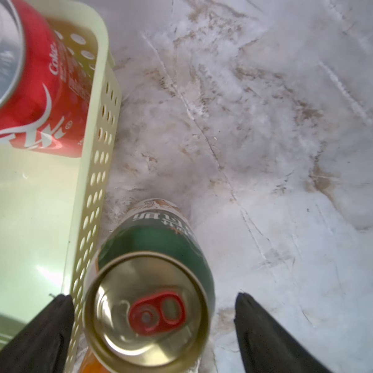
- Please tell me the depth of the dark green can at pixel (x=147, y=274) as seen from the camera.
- approx. 8.7 centimeters
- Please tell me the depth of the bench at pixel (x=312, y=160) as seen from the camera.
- approx. 21.0 centimeters
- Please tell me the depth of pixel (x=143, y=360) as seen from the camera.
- approx. 8.9 centimeters
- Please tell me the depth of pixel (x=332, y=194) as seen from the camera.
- approx. 21.4 centimeters
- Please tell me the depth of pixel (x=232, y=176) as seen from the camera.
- approx. 20.4 centimeters
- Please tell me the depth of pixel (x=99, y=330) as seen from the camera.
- approx. 8.6 centimeters
